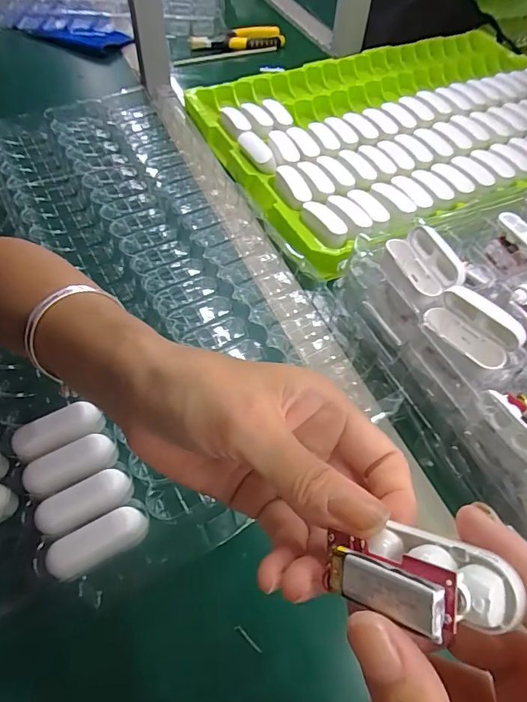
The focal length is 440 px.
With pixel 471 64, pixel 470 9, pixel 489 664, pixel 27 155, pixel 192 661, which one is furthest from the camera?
pixel 470 9

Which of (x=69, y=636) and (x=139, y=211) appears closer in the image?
(x=69, y=636)

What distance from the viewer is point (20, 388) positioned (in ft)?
1.228

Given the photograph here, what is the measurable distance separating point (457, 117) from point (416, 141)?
8.2cm

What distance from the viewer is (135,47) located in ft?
2.514

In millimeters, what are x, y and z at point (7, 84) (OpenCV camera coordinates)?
(-461, -479, 796)

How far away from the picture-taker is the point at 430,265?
0.358 meters

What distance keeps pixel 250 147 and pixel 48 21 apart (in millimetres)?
533

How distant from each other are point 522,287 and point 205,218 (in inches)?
13.01

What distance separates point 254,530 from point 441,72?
73.9 cm

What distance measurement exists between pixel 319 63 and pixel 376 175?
0.303 m

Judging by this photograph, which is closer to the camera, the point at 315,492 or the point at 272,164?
the point at 315,492

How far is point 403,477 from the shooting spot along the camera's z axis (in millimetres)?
172

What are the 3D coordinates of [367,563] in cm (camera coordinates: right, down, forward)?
(3.0, 6.2, 12.9)

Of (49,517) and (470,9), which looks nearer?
(49,517)

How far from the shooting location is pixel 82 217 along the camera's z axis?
1.672 feet

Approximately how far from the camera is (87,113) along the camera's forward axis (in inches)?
24.04

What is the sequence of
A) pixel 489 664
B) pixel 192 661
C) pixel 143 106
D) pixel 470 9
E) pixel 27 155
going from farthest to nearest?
1. pixel 470 9
2. pixel 143 106
3. pixel 27 155
4. pixel 192 661
5. pixel 489 664

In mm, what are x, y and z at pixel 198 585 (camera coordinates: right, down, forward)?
(-44, 160, 302)

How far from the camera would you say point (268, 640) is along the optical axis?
0.283 m

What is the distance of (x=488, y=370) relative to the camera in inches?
12.35

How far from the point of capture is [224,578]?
0.996ft

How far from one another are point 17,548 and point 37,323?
172 mm
